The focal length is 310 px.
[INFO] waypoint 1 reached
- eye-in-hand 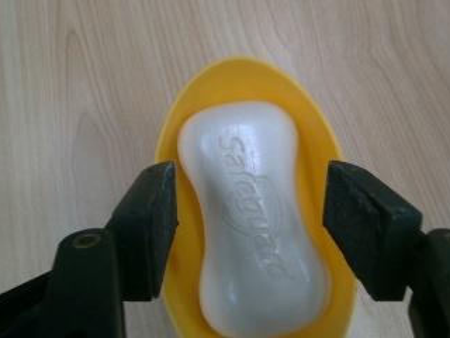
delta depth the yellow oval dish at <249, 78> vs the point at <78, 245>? 6.5 cm.
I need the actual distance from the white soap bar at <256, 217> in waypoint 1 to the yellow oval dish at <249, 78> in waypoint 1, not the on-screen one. 5.9 cm.
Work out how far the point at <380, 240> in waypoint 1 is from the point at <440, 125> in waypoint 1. 13.9 cm.
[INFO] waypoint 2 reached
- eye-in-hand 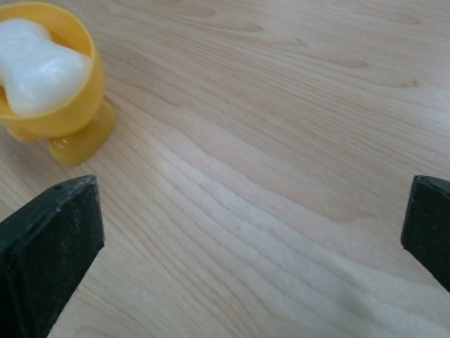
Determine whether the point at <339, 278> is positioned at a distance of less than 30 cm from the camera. Yes.
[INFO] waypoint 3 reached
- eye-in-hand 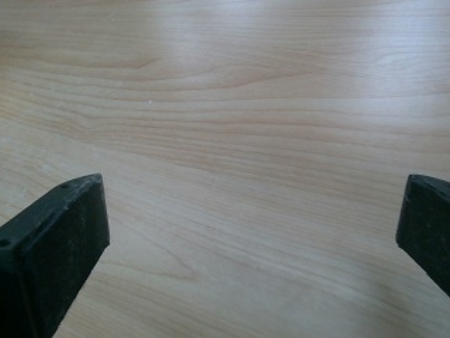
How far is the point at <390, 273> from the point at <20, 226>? 11.5 cm.
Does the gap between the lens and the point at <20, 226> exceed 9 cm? No.
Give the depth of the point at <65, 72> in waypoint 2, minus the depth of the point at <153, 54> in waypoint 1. -3.0 cm.
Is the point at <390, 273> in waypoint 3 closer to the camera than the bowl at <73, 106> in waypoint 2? Yes.
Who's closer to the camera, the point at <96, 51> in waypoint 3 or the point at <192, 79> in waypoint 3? The point at <192, 79> in waypoint 3.
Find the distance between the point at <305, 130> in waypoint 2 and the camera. 18.0 cm.
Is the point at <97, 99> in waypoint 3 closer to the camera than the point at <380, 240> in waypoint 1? No.
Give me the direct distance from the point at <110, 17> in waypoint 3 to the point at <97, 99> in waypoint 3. 12.3 cm.
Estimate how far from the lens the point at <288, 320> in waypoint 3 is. 10.7 cm.
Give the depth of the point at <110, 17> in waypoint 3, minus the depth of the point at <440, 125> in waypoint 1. 11.2 cm.
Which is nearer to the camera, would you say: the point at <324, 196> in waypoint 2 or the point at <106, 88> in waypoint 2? The point at <324, 196> in waypoint 2.
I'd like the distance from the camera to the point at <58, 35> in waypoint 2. 20.1 cm.
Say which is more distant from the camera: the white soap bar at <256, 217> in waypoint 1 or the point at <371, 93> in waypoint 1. The point at <371, 93> in waypoint 1.
